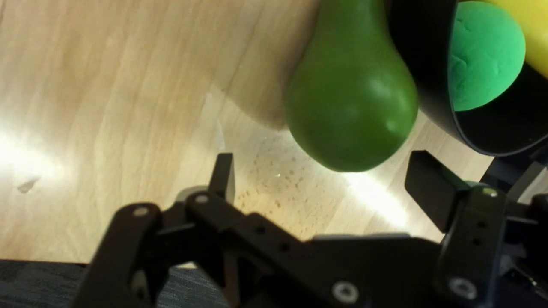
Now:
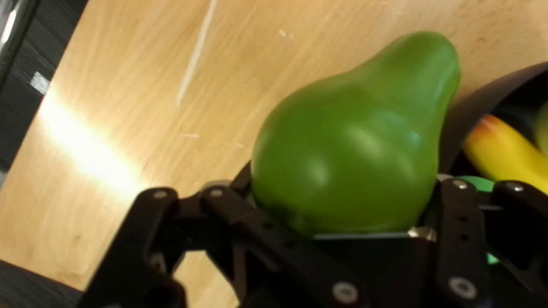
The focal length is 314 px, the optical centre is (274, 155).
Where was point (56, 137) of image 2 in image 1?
out of view
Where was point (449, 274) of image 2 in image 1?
on the gripper
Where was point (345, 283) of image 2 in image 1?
on the gripper
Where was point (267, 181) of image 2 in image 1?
moved
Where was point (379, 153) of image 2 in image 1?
moved
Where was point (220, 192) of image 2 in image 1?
on the gripper
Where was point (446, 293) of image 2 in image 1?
on the gripper
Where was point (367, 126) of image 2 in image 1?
moved
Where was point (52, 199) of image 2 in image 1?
out of view
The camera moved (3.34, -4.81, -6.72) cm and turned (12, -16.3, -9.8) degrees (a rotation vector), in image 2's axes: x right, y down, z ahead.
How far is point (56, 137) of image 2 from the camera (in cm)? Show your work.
Same point in image 1: out of view, so can't triangulate
Depth ≈ 22.1 cm
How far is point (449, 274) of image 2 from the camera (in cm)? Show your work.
Same point in image 1: it moves with the camera, so can't triangulate
Depth ≈ 7.2 cm
